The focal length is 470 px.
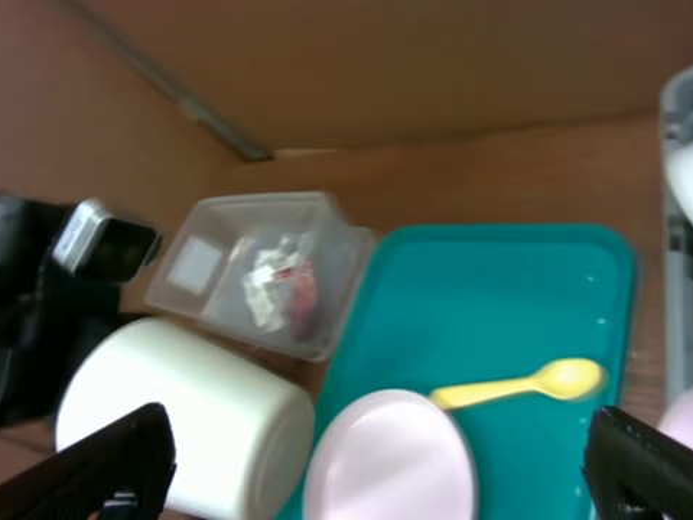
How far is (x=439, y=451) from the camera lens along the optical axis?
1.397ft

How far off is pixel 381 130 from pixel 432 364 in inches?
14.42

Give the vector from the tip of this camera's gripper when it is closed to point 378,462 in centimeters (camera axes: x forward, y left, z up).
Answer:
(36.7, -2.6, -16.6)

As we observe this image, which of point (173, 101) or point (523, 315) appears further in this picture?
point (173, 101)

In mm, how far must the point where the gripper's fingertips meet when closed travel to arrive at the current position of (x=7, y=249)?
298

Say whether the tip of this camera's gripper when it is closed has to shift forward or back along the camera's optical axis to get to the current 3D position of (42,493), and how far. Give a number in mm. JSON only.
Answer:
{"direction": "back", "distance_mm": 31}

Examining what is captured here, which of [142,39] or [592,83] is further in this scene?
[142,39]

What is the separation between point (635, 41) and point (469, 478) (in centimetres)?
41.1

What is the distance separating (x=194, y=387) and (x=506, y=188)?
16.89 inches

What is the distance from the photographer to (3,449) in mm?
678

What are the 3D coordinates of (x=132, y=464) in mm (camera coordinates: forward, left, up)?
(83, 37, -35)

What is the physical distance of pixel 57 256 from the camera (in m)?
0.273

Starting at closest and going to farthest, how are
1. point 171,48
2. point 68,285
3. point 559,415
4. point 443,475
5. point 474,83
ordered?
1. point 68,285
2. point 559,415
3. point 443,475
4. point 474,83
5. point 171,48

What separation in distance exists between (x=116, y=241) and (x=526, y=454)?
0.349m

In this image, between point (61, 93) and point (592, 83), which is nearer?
point (592, 83)

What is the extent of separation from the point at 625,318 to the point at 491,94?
0.294m

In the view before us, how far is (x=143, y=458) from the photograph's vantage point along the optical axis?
0.086 meters

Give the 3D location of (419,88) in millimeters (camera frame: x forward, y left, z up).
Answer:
(572, -91, 211)

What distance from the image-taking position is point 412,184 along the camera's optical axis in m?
0.636

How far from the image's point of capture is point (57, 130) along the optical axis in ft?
2.488

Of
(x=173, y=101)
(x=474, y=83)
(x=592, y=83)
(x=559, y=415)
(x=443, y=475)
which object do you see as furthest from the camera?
(x=173, y=101)

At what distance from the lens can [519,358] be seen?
425 mm

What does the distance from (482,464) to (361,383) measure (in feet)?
0.548

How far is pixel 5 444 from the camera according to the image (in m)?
0.677

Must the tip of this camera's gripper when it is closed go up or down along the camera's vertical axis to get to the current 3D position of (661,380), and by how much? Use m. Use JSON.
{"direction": "down", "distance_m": 0.059}

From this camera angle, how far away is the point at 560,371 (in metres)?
0.382

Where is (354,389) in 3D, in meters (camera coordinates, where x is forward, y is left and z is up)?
(0.529, -0.010, -0.146)
